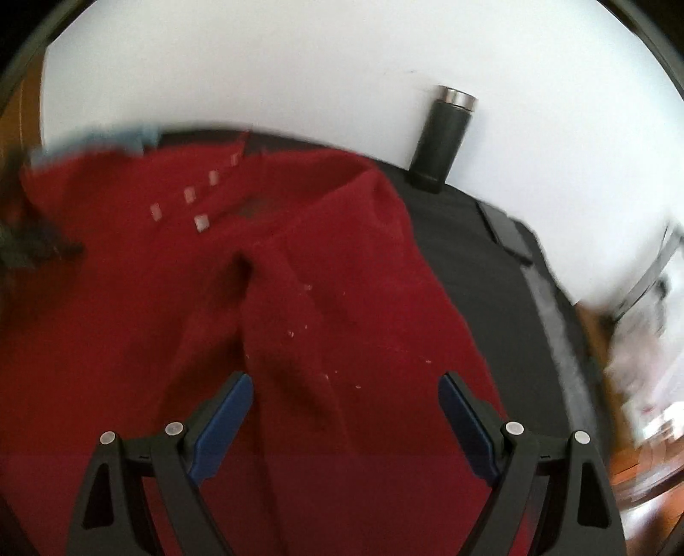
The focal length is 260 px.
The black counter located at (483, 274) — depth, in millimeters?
247 mm, roughly.
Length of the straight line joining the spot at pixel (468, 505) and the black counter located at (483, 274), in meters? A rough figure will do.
Estimated: 0.22 m.
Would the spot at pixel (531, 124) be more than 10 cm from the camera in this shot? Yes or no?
yes
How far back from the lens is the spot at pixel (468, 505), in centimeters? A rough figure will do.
It's about 10 cm away.
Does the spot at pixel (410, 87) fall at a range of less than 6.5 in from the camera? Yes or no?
no
